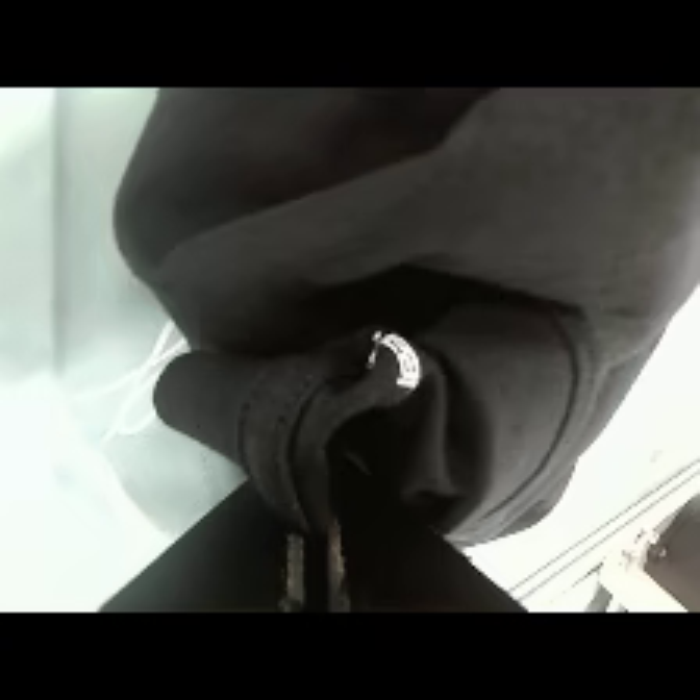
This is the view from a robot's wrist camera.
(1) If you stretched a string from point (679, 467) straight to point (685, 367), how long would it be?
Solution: 11.9 cm
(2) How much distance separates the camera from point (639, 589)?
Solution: 53.6 cm
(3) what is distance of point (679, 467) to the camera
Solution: 55.3 cm
